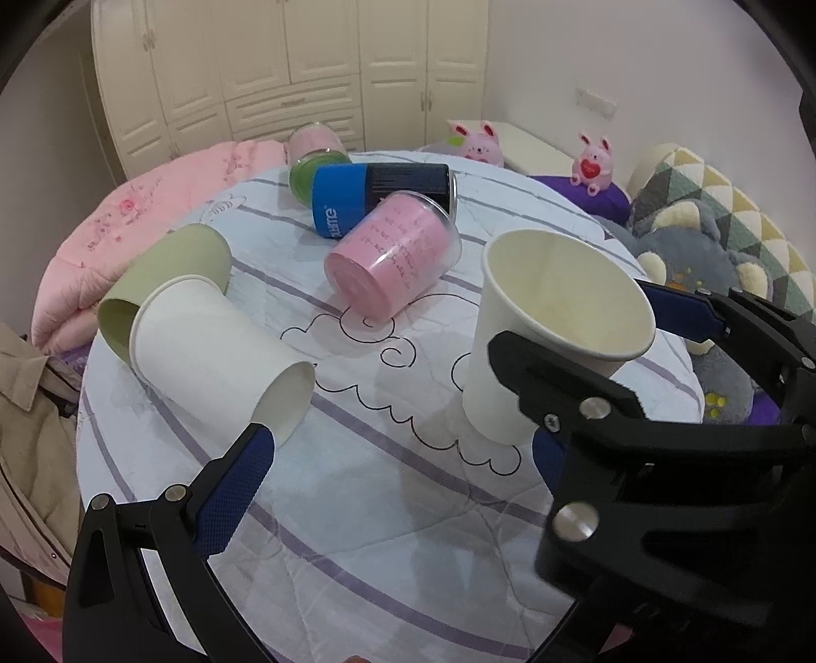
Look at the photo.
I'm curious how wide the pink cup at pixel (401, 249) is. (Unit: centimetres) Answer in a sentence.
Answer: Side to side, the width of the pink cup at pixel (401, 249) is about 5.7 centimetres.
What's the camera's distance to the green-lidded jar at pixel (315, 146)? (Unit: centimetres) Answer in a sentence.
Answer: Relative to the camera, the green-lidded jar at pixel (315, 146) sits at a depth of 25.8 centimetres.
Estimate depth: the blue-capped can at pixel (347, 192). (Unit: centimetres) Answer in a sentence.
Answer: Relative to the camera, the blue-capped can at pixel (347, 192) sits at a depth of 21.6 centimetres.
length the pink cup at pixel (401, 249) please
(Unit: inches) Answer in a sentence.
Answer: In real life, the pink cup at pixel (401, 249) is about 3.3 inches long.
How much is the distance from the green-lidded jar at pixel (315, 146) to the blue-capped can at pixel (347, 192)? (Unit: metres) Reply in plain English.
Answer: Straight-line distance, the green-lidded jar at pixel (315, 146) to the blue-capped can at pixel (347, 192): 0.097 metres.
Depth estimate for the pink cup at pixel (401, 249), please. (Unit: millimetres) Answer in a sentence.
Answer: Along the camera's viewing axis, the pink cup at pixel (401, 249) is 173 millimetres out.
